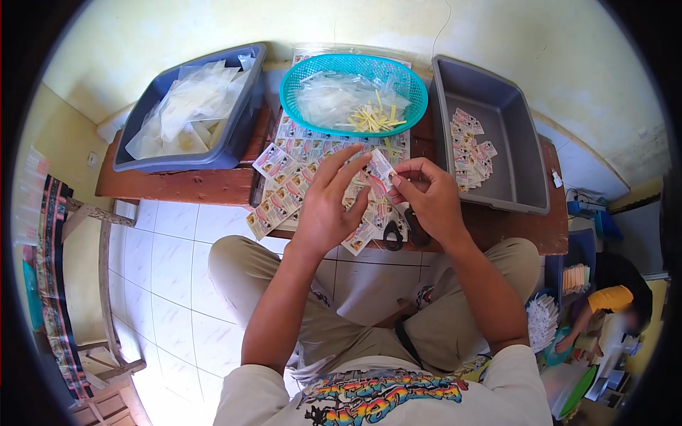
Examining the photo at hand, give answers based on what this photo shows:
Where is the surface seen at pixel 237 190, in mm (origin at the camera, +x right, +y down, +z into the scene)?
(-261, -75, 485)

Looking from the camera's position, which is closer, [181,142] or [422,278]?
[181,142]

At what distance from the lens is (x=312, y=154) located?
48.8 cm

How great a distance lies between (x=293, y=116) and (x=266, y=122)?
16.6 cm

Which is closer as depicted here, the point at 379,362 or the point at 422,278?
the point at 379,362

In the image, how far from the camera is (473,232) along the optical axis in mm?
466

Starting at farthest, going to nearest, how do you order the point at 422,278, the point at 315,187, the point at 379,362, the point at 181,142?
the point at 422,278 > the point at 181,142 > the point at 379,362 > the point at 315,187

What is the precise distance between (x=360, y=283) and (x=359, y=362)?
1.254 feet

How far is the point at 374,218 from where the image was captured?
46.9 centimetres

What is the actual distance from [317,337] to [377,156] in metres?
0.355

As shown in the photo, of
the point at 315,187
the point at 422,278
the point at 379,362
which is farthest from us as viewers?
the point at 422,278

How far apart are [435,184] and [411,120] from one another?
0.204m

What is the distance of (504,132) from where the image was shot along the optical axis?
50.1 centimetres

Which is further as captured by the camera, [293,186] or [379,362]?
[293,186]

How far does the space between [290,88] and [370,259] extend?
60.0 cm

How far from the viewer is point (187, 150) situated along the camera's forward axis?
0.419 m

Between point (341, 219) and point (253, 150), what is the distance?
1.182ft

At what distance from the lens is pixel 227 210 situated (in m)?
0.788

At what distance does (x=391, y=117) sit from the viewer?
45.9 cm

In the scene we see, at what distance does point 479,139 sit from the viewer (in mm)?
503

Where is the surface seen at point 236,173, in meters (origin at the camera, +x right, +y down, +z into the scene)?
(-0.271, -0.122, 0.491)

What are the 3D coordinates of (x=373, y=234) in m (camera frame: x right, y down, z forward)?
(0.064, 0.027, 0.463)

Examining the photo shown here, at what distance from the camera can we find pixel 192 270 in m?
0.761
